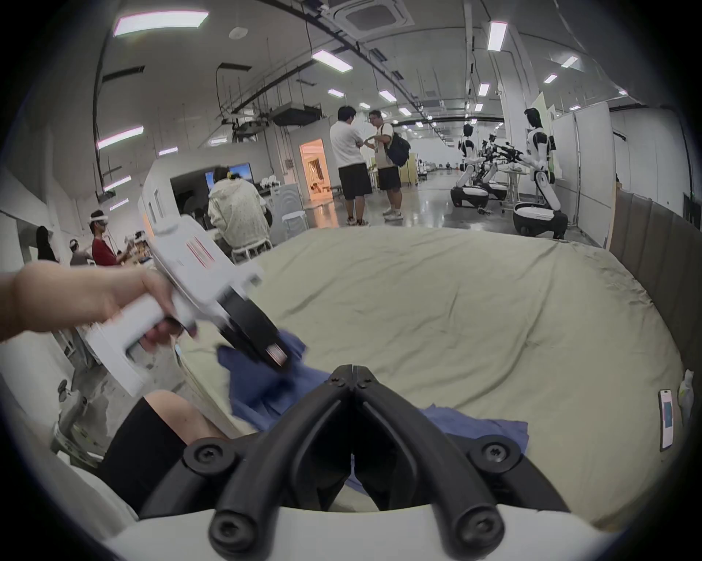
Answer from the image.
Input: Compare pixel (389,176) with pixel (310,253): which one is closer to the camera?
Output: pixel (310,253)
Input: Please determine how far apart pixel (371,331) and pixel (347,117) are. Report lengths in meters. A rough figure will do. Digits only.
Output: 2.7
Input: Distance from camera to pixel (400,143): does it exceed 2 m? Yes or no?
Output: Yes.
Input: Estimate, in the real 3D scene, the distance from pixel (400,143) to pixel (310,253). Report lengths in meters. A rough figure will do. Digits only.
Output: 2.6
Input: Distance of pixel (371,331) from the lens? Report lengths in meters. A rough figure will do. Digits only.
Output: 0.5
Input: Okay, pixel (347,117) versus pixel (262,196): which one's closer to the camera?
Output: pixel (347,117)
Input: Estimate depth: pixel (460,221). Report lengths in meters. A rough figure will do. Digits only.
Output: 2.7
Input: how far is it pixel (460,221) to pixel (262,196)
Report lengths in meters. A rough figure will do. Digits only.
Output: 2.9
